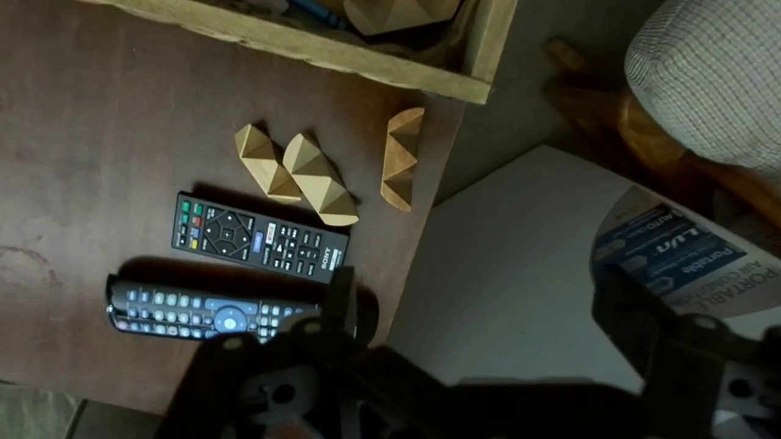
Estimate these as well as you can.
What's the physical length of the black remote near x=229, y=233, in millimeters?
Approximately 129 mm.
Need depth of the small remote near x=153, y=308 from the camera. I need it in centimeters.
Approximately 35.1 cm.
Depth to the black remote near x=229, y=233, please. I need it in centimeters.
Approximately 33.8 cm.
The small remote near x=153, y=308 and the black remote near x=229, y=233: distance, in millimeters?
Approximately 88 mm.
